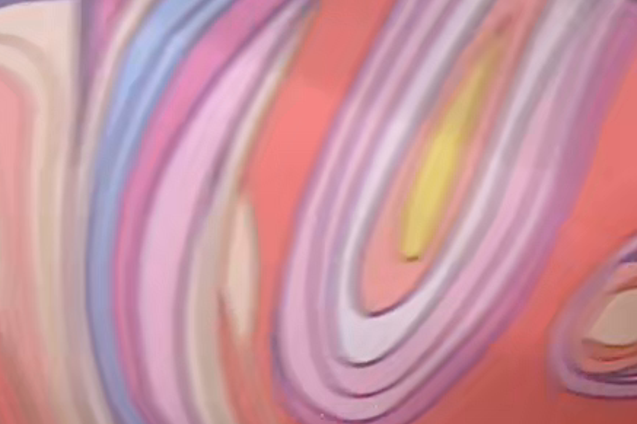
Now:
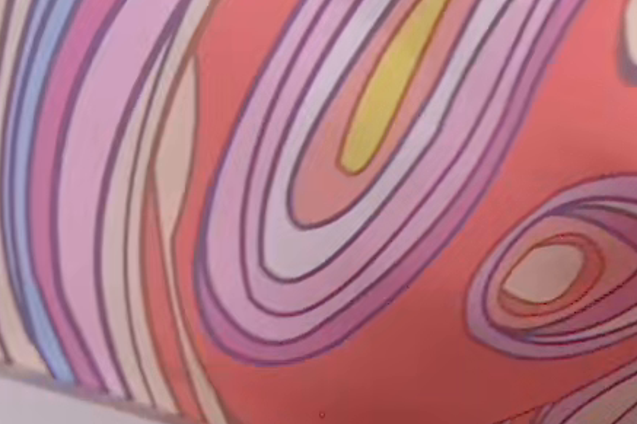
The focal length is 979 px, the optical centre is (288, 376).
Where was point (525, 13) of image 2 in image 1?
[564, 84]
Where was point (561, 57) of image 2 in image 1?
[610, 115]
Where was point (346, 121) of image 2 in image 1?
[400, 213]
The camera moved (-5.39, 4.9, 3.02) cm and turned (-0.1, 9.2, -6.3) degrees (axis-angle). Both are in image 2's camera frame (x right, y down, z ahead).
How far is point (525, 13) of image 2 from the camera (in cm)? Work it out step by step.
Same point in image 1: (564, 84)
Lens distortion: small, but non-square pixels can throw off triangulation
Estimated depth ~ 58.0 cm
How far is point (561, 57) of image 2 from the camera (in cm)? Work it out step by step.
Same point in image 1: (610, 115)
Lens distortion: small, but non-square pixels can throw off triangulation
Estimated depth ~ 60.7 cm
